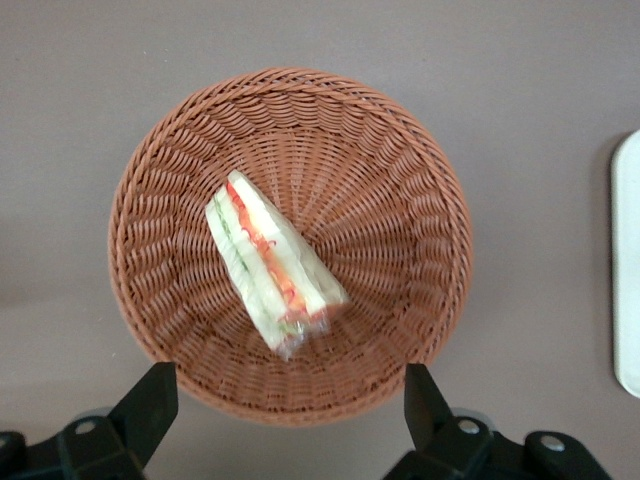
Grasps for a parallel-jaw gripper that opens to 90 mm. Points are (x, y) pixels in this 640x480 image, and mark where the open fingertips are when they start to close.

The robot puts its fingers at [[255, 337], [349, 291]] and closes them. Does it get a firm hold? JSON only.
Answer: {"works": true}

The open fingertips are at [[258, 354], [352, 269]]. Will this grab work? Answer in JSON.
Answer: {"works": true}

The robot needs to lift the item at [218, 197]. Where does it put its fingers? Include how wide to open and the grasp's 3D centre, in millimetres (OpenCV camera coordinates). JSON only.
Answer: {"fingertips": [[246, 332], [305, 231]], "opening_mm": 84, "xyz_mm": [-33, 26, 268]}

